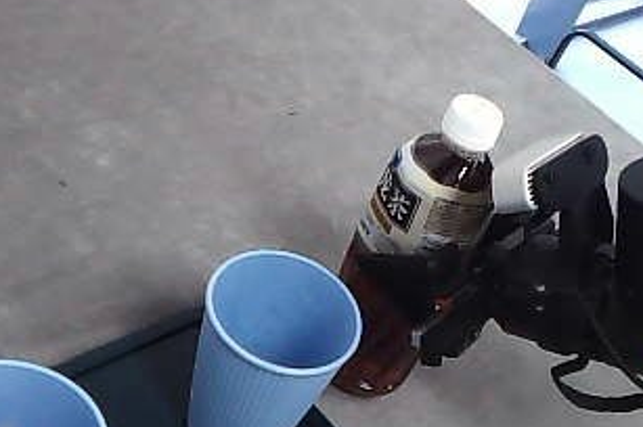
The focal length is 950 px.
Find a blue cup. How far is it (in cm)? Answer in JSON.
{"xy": [283, 319], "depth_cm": 55.0}
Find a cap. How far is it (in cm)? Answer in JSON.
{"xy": [474, 120], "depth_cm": 51.4}
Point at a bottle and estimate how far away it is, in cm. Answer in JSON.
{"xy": [428, 204], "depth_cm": 53.1}
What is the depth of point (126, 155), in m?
0.720
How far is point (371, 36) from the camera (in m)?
1.005
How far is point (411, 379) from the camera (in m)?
0.664
